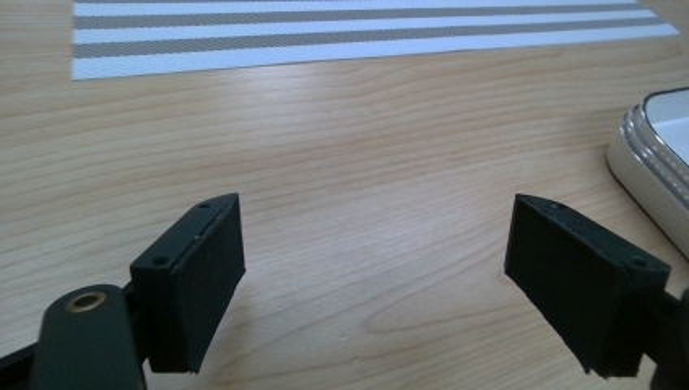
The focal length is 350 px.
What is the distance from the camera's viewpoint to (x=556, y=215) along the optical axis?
0.261 feet

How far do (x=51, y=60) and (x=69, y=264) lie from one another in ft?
0.341

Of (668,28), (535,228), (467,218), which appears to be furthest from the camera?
(668,28)

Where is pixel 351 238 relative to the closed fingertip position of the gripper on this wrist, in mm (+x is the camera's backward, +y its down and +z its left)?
(-25, 9, 7)

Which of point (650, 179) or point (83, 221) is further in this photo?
point (650, 179)

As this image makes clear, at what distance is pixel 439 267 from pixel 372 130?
7.3 cm

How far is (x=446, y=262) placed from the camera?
14.1 centimetres

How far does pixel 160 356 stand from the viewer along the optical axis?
2.63 inches

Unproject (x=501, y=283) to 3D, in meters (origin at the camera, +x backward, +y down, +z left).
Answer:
(-0.141, 0.035, -0.063)

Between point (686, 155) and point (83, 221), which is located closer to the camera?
point (83, 221)

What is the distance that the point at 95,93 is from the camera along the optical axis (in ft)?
0.504

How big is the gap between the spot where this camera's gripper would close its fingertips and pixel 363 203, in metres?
0.035

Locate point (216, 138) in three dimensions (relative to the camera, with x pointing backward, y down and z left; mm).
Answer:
(-152, -24, 55)

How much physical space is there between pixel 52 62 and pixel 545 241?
207 millimetres

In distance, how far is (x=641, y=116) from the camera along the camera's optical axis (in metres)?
0.176

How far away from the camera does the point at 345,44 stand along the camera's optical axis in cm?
20.7

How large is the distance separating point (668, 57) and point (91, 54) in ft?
1.294

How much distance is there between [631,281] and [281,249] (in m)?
0.102

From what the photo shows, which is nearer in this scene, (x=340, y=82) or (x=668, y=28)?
(x=340, y=82)

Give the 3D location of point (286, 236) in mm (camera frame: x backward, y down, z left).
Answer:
(-134, 16, 22)

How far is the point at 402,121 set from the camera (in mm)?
181

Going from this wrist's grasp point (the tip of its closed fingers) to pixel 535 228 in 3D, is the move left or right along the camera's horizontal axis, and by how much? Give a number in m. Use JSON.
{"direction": "right", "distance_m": 0.036}

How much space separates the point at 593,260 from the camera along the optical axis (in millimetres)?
66

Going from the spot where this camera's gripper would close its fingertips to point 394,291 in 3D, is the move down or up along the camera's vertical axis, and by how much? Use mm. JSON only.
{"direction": "down", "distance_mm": 28}

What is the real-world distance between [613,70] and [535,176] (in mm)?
145

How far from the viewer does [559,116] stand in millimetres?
209

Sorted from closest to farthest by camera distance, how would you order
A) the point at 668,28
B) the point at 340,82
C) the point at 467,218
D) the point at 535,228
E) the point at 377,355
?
the point at 535,228 → the point at 377,355 → the point at 467,218 → the point at 340,82 → the point at 668,28
